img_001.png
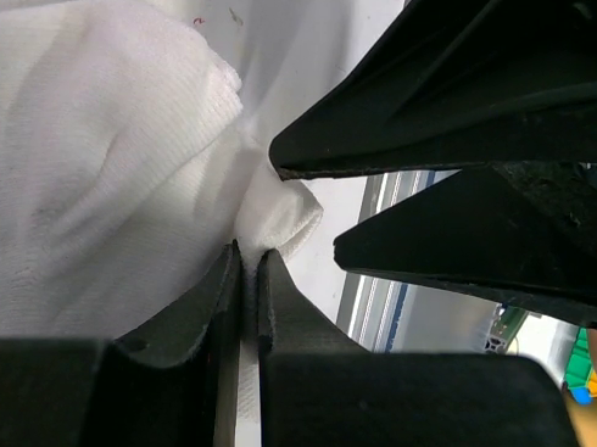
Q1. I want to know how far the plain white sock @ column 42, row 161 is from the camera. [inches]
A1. 3.6

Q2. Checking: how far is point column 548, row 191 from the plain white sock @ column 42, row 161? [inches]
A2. 5.4

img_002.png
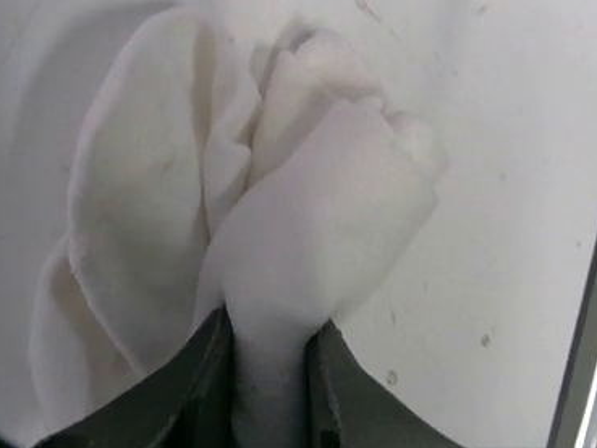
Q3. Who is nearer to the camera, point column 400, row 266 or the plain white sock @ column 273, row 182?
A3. plain white sock @ column 273, row 182

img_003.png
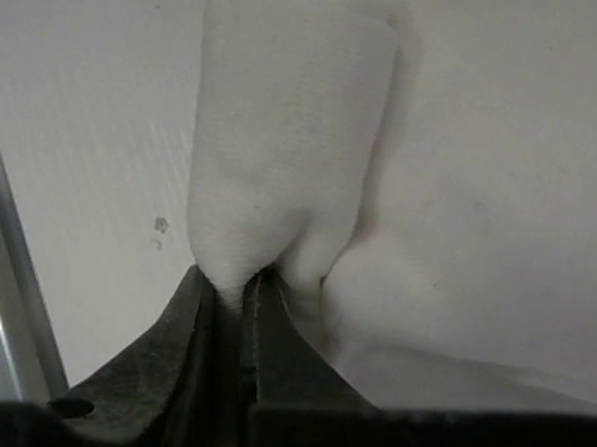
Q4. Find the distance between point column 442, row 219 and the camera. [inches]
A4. 5.4

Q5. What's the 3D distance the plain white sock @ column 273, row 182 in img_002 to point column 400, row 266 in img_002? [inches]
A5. 2.7

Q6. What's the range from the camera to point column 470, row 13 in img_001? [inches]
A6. 4.9

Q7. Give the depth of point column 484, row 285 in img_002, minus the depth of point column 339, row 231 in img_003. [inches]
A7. 2.4

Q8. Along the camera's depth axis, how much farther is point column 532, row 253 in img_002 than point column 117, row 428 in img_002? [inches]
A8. 5.4

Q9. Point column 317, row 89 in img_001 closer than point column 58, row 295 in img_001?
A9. No.

